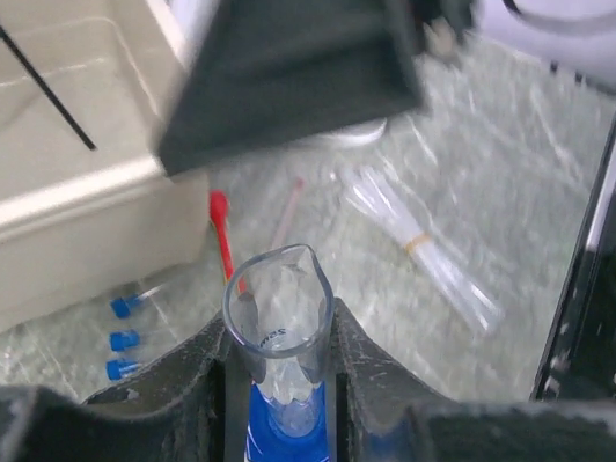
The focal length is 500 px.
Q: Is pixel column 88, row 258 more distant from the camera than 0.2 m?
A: Yes.
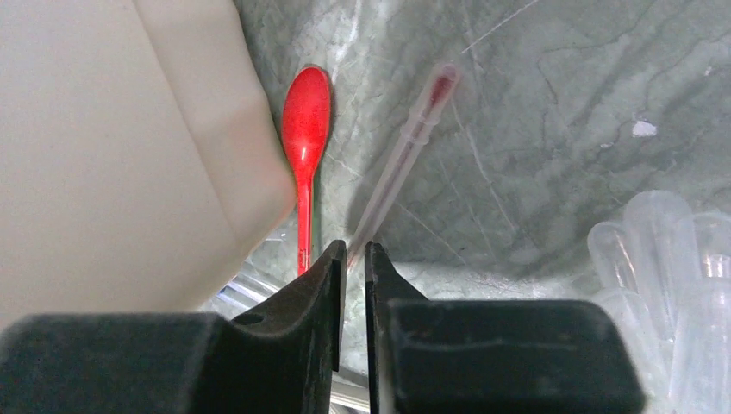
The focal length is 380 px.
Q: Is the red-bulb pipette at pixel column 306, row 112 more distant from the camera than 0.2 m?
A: No.
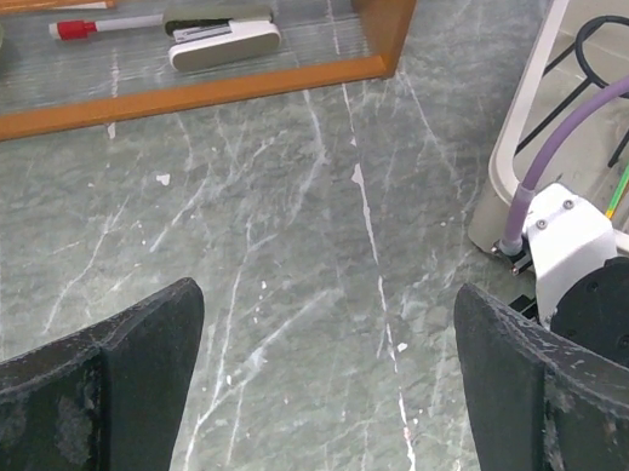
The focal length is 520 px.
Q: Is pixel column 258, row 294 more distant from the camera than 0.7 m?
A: No.
